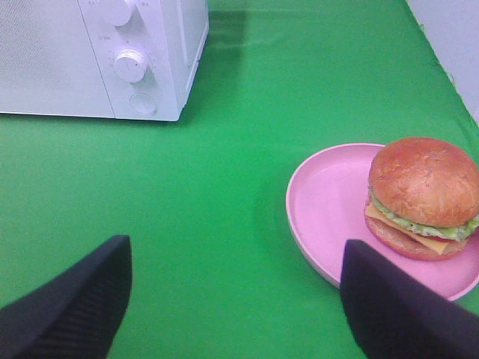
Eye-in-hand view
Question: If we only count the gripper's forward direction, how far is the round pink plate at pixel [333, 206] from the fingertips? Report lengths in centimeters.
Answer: About 28.7 cm

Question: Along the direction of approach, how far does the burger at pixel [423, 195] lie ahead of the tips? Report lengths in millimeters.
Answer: About 207 mm

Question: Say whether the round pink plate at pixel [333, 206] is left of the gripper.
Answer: No

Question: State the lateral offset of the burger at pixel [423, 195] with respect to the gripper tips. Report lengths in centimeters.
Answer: 17.1 cm right

